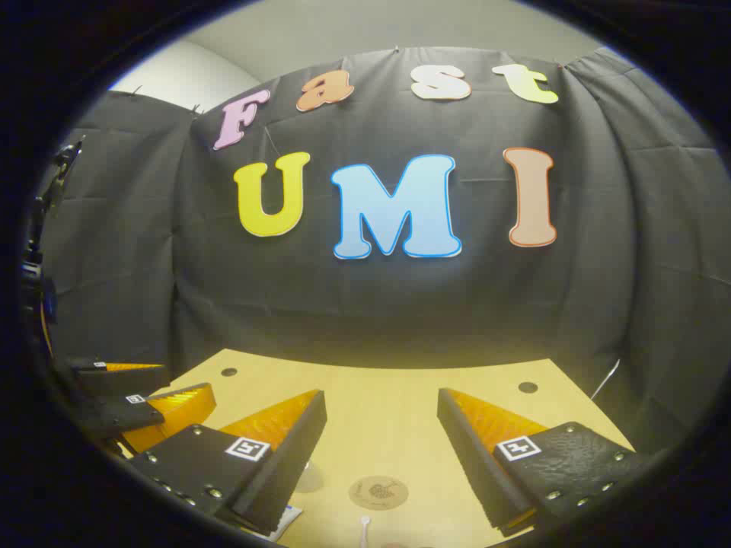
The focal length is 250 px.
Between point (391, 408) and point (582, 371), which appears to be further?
point (582, 371)

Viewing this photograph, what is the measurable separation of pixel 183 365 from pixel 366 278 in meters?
0.846

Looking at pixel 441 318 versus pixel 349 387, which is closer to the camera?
pixel 349 387

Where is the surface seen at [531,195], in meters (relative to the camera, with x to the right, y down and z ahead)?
(0.421, -0.243, 0.522)

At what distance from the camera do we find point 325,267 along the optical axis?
71.1cm

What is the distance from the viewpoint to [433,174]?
57.2 cm

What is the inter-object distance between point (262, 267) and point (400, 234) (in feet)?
1.498

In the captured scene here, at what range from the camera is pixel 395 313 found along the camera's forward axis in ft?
2.205

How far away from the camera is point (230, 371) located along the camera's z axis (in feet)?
1.964

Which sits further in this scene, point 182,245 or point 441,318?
point 182,245

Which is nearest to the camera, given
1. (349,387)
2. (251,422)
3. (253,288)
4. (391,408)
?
(251,422)

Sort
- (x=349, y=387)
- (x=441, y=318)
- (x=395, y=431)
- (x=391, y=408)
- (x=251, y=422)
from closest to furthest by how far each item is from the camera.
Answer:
1. (x=251, y=422)
2. (x=395, y=431)
3. (x=391, y=408)
4. (x=349, y=387)
5. (x=441, y=318)

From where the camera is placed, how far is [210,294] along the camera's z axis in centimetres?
83.1

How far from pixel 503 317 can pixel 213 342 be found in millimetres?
1008

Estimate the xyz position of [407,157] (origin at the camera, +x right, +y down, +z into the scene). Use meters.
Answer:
(0.104, -0.349, 0.586)

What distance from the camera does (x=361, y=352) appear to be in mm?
725

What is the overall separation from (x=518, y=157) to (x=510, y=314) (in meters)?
0.486

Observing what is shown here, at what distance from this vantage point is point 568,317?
0.553 m

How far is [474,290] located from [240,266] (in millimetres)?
744

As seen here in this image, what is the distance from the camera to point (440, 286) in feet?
2.044

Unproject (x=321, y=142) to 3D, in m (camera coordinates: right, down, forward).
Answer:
(-0.134, -0.447, 0.650)

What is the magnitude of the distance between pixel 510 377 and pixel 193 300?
107.4 centimetres

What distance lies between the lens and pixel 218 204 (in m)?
0.782
